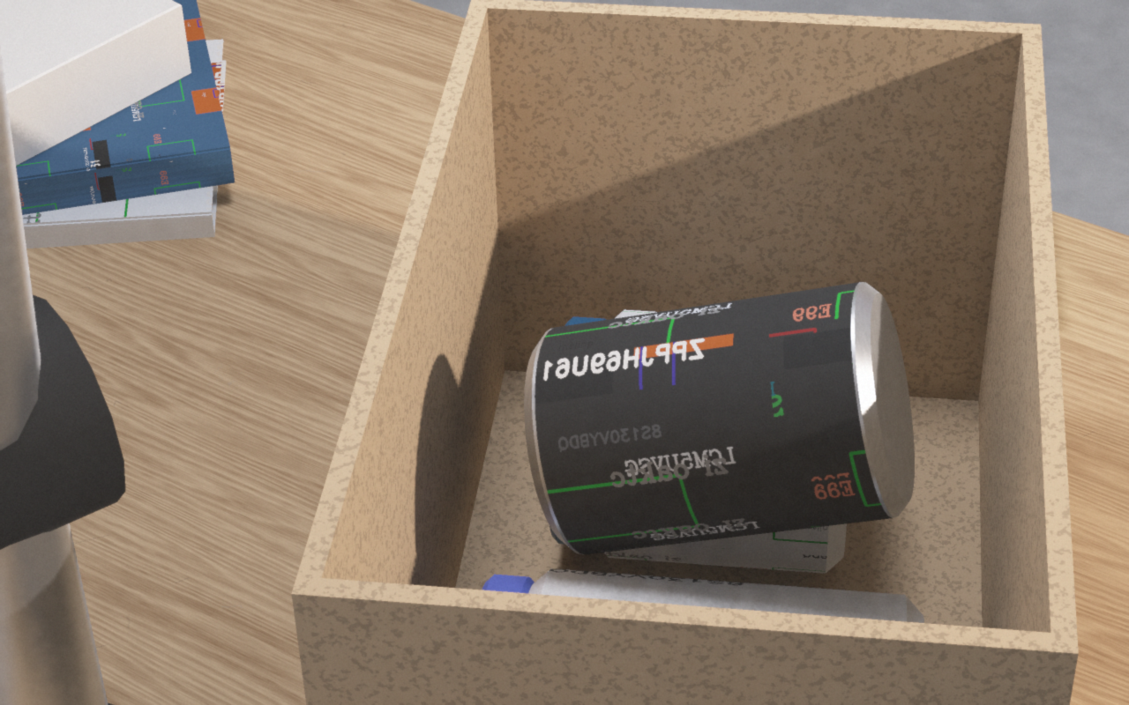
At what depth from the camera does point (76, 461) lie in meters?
0.626

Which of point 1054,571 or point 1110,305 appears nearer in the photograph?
point 1054,571

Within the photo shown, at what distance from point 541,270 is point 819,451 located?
227 millimetres

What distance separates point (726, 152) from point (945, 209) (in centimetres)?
8.3

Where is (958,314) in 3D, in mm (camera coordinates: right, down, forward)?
(149, -15, 887)

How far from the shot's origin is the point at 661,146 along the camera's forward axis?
2.808 feet

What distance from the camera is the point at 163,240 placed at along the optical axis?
1.012 metres

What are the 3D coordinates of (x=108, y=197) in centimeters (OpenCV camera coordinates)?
(-19.7, -6.7, 101.1)

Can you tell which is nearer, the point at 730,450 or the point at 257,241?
the point at 730,450

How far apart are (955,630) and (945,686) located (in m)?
0.016

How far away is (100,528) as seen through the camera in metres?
0.872

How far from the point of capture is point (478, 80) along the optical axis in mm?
818

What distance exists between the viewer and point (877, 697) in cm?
60.1

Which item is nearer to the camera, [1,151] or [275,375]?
[1,151]

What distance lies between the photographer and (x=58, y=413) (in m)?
0.621

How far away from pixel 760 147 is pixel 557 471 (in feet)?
0.612

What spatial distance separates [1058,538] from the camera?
2.014ft

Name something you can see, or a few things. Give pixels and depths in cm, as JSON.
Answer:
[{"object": "can", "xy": [721, 420], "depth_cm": 70.4}]
